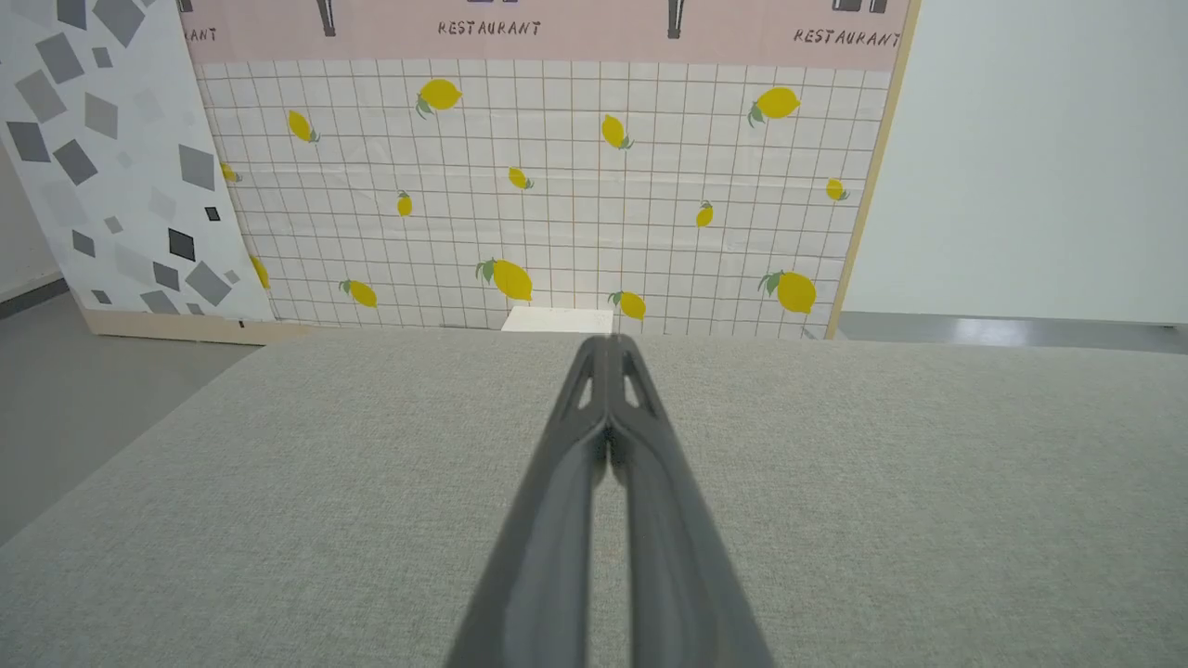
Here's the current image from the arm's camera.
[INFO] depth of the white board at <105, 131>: 85.6 centimetres.
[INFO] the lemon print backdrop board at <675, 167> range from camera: 82.3 centimetres.
